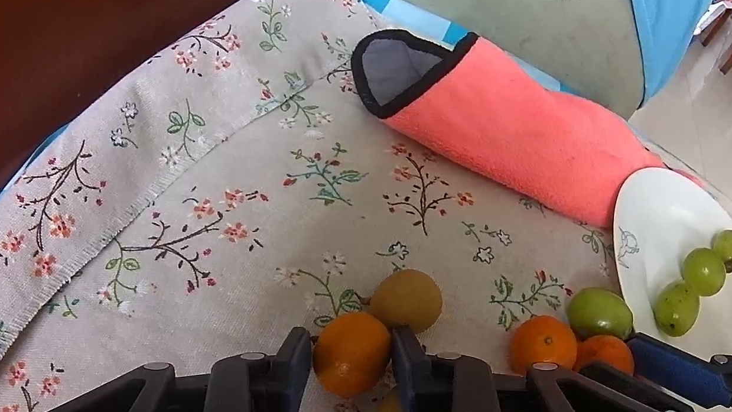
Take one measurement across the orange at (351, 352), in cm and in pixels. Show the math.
Real size ≈ 3.0 cm
Opposite edges: (334, 394), (368, 314)
Apparent size = √((368 − 334)² + (394 − 314)²) = 87 px
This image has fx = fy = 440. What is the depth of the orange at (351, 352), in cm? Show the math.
Distance from the camera = focal length × real size ÷ apparent size = 440 × 3.0 ÷ 87 = 15.2 cm
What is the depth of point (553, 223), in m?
0.244
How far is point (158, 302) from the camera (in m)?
0.170
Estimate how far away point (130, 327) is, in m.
0.162
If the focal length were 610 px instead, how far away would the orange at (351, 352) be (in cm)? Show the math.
Distance from the camera = focal length × real size ÷ apparent size = 610 × 3.0 ÷ 87 = 21.0 cm
